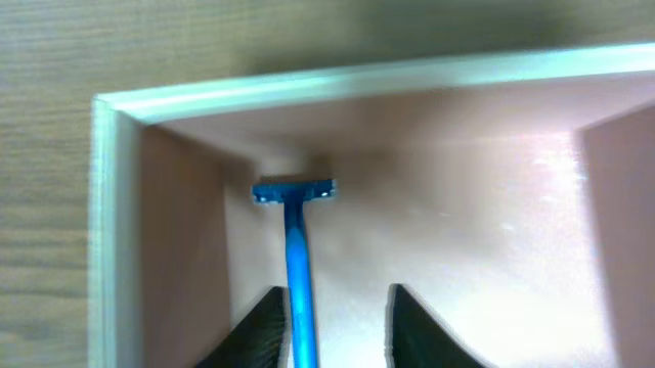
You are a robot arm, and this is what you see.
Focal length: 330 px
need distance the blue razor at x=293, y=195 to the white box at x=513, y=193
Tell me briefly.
About 0.113 m, straight-line.
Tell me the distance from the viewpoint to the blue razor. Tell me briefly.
0.168 m, roughly.
